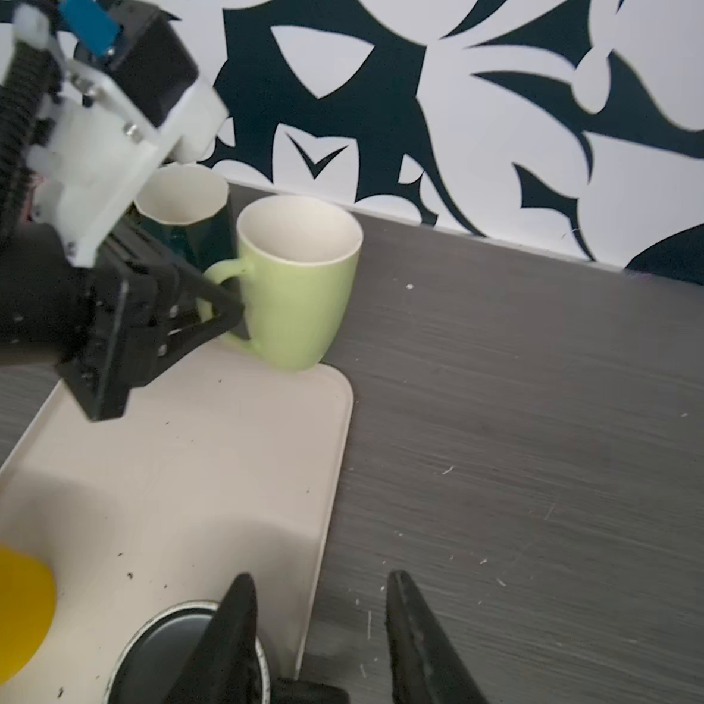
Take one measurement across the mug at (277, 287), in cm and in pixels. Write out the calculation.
Physical size: about 11.6 cm
Opposite edges: (247, 350), (321, 200)
Apparent size = sqrt((321 - 247)^2 + (350 - 200)^2) = 167 px
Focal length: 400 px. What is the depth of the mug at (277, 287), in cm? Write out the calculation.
Distance from the camera = focal length * physical size / apparent size = 400 * 11.6 / 167 = 27.8 cm
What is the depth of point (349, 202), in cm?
58.2
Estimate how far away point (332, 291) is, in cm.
26.0
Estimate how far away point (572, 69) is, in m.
0.41
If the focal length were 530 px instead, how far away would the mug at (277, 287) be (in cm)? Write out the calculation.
Distance from the camera = focal length * physical size / apparent size = 530 * 11.6 / 167 = 36.8 cm
